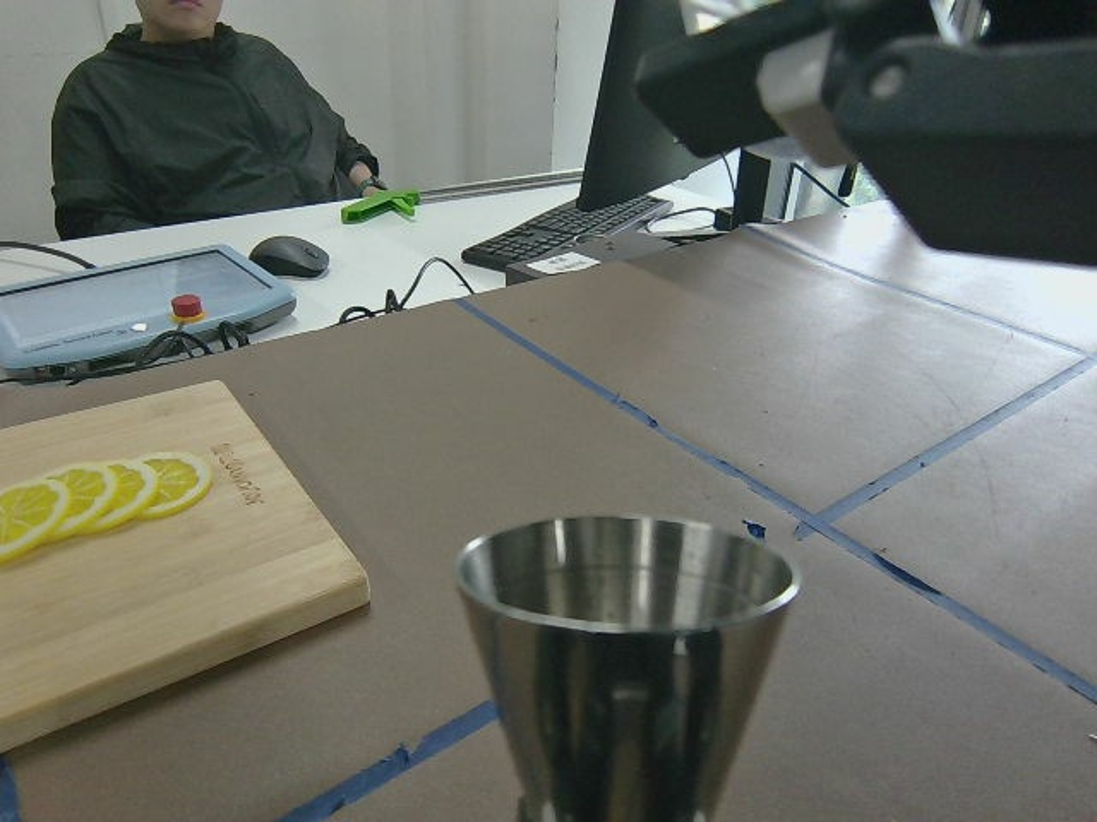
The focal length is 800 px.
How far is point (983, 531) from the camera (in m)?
0.46
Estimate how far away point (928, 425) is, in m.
0.57
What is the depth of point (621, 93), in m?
0.82
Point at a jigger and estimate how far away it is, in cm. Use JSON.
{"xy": [679, 589], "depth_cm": 16.6}
